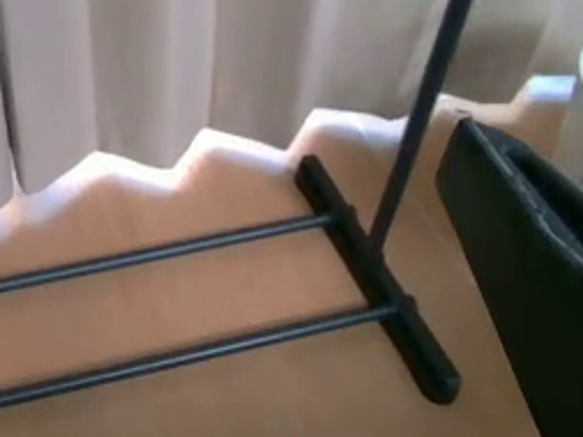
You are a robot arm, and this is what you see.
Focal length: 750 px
Q: Looking at this photo, would you say the spot at (436, 70) is nearer to the camera than the spot at (395, 21)?
[1] Yes
[2] No
A: 1
Q: Compute the depth of the spot at (21, 198) in camera coordinates.
[1] 192.9 centimetres
[2] 105.3 centimetres
[3] 57.5 centimetres
A: 2
Q: Along the viewing direction, how far away is the spot at (201, 334)?
[1] 95.1 centimetres
[2] 198.3 centimetres
A: 1
Q: Estimate the real-world distance between the spot at (247, 256) and the spot at (395, 21).
[1] 27.8 centimetres
[2] 39.3 centimetres
A: 2
